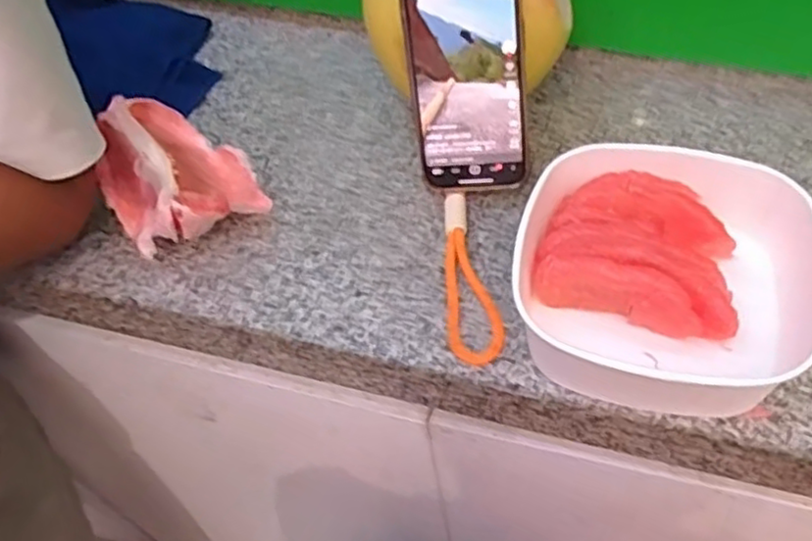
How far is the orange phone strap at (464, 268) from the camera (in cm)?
41.8
